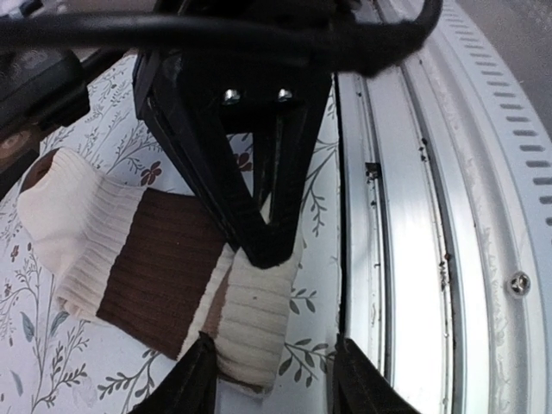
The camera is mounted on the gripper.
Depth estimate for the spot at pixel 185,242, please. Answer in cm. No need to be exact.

14

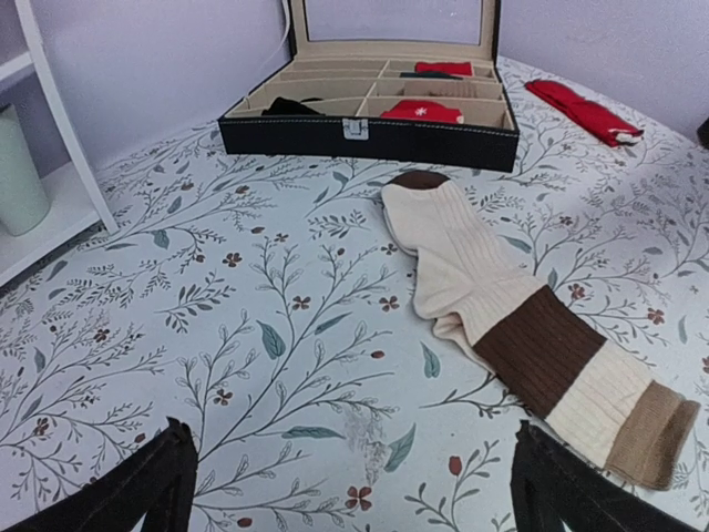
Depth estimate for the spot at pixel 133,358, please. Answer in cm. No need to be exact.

24

